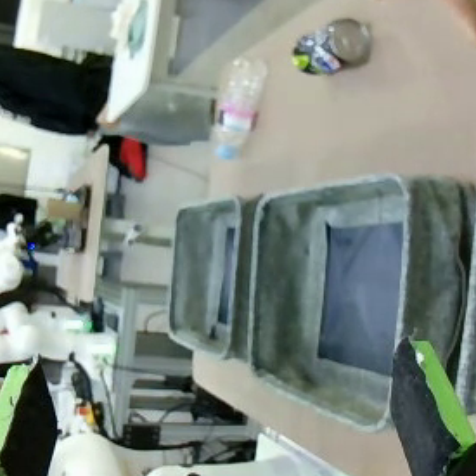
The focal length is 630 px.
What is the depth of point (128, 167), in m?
5.337
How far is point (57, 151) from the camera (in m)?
6.395
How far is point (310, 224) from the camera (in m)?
0.756
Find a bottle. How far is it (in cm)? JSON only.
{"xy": [244, 82], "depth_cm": 99.2}
